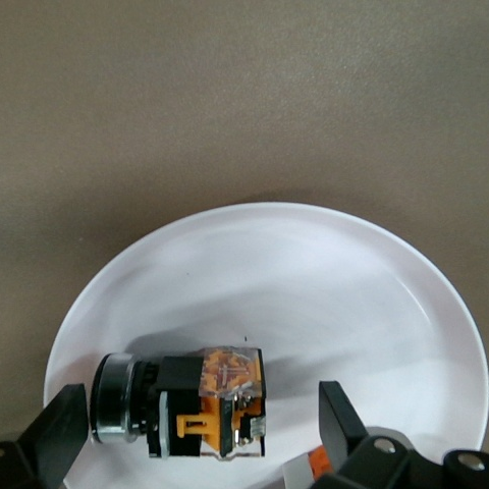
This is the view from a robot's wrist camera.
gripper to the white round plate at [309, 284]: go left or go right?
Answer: right
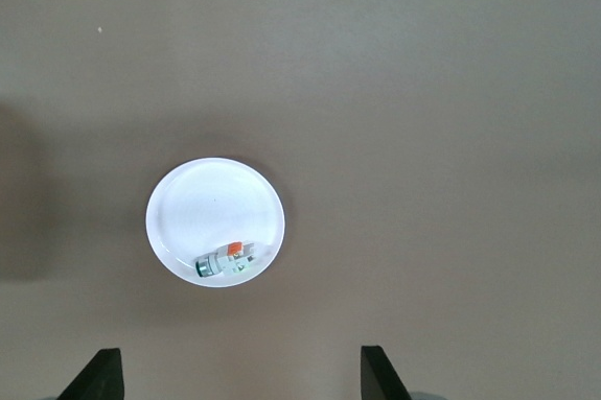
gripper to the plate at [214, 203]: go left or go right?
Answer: left
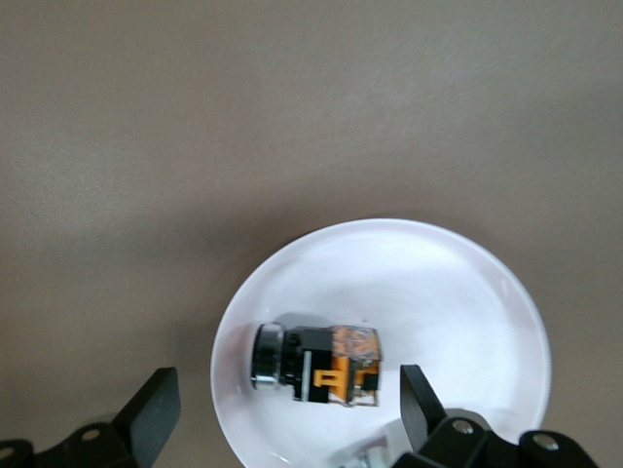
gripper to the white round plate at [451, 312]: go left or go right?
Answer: right
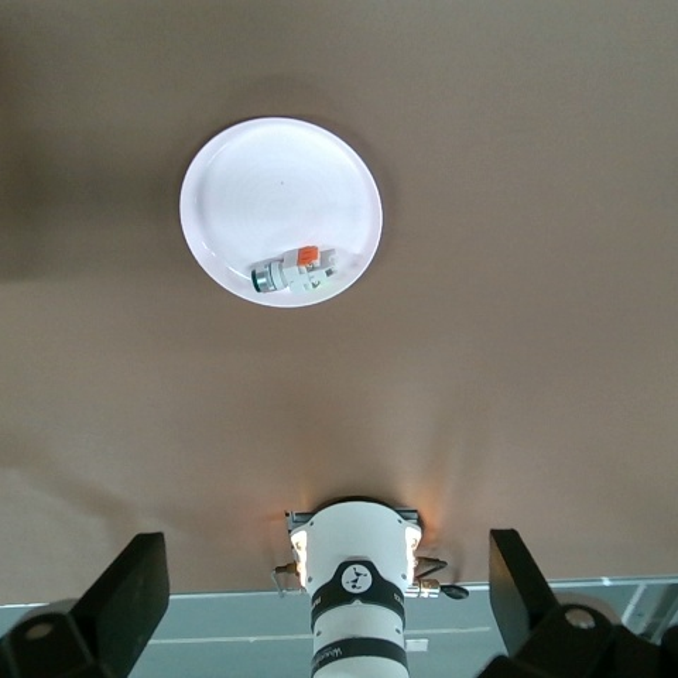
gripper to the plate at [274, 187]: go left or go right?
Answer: left
